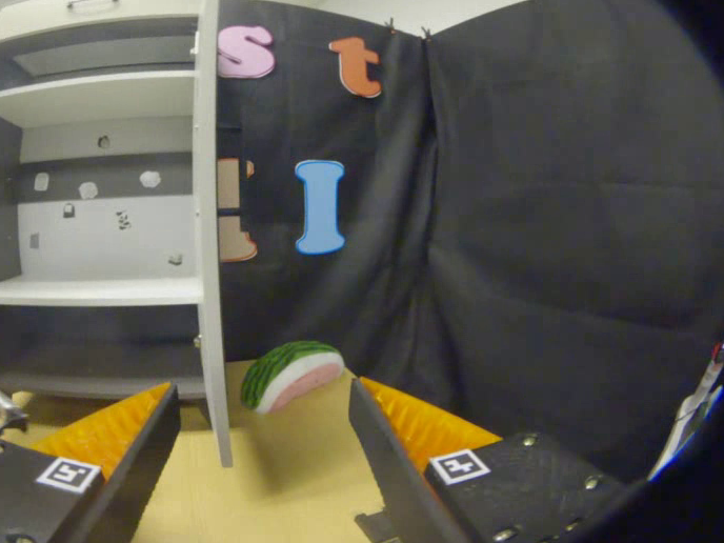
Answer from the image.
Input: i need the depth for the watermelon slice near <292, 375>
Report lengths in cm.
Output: approx. 73.0 centimetres
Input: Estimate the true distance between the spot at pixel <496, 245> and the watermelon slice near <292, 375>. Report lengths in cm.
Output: approx. 72.5 centimetres
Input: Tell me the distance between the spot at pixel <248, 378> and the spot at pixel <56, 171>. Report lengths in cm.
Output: approx. 73.7 centimetres
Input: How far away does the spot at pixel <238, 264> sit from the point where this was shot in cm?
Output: approx. 84.3 centimetres
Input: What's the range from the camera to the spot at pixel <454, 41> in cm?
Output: approx. 94.7 centimetres
